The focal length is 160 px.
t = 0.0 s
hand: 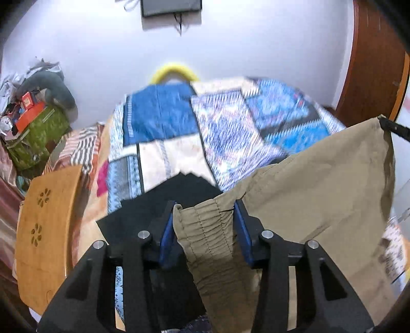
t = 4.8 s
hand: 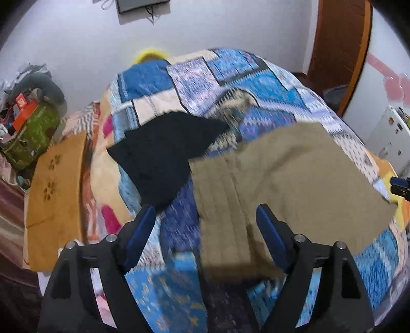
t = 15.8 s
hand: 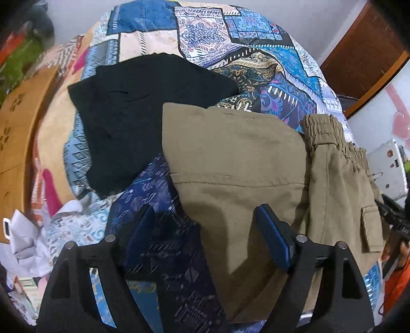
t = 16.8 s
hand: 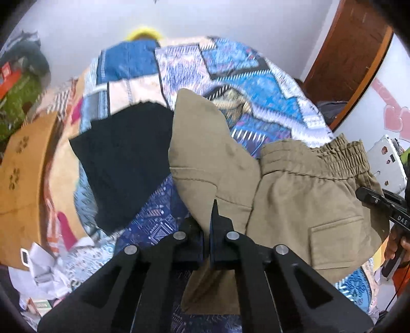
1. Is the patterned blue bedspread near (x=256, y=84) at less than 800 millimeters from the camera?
yes
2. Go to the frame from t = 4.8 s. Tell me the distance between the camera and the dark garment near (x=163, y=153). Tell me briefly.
Roughly 366 millimeters.
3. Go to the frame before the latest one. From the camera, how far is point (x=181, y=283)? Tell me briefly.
Estimated at 104 millimeters.
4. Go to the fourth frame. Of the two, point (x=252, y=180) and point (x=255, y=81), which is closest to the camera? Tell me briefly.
That would be point (x=252, y=180).
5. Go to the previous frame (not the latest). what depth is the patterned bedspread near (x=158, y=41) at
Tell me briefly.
It's about 305 millimeters away.
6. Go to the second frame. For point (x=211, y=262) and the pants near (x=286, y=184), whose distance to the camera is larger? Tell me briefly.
The farther one is the pants near (x=286, y=184).
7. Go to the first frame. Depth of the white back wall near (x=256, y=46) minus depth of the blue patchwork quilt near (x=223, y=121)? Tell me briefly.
The white back wall near (x=256, y=46) sits 543 millimeters further back.
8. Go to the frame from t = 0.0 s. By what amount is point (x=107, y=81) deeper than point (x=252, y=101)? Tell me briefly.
By about 453 millimeters.
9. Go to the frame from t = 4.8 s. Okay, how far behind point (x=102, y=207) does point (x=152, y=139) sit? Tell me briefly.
Approximately 119 millimeters.
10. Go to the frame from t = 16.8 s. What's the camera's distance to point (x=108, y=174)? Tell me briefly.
I'd say 254 millimeters.
